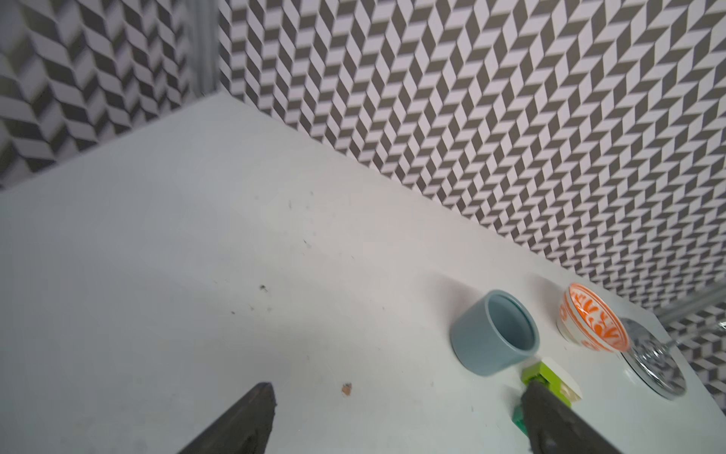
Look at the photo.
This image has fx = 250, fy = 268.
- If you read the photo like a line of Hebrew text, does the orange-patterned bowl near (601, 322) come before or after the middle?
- Before
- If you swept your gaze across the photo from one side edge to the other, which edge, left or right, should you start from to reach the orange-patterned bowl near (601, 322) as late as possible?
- Left
